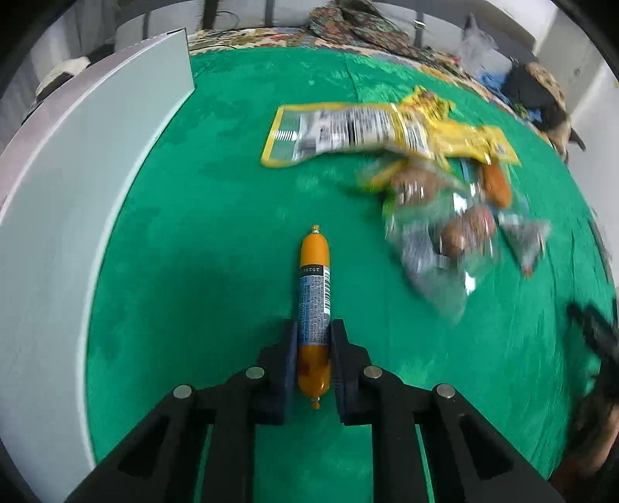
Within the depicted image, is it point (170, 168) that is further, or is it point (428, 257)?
point (170, 168)

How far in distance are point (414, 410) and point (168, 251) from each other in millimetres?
156

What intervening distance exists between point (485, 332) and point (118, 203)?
0.299 meters

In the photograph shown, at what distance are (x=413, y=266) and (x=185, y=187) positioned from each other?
16.9 cm

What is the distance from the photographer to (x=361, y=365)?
8.3 centimetres

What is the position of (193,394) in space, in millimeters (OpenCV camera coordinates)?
(-38, 41, 63)

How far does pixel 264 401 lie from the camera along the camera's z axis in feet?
0.221

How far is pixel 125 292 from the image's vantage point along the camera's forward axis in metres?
0.120

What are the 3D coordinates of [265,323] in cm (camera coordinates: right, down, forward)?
(-2.5, 3.0, 12.5)

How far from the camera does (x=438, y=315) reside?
13.6cm

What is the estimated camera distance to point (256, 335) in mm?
122

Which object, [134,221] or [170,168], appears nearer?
[134,221]

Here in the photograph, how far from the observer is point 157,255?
0.434 feet

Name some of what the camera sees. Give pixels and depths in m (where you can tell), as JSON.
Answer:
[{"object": "long yellow packet", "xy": [371, 131], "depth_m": 0.157}, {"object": "small white packet", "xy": [526, 239]}, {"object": "blue label", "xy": [314, 286], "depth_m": 0.124}, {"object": "green cloth", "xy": [216, 217], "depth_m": 0.147}]

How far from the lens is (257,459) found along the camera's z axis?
0.310 feet

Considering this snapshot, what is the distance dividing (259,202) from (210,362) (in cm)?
10.5

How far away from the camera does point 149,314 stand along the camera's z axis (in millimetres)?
118

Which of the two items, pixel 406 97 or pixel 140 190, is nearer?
pixel 140 190
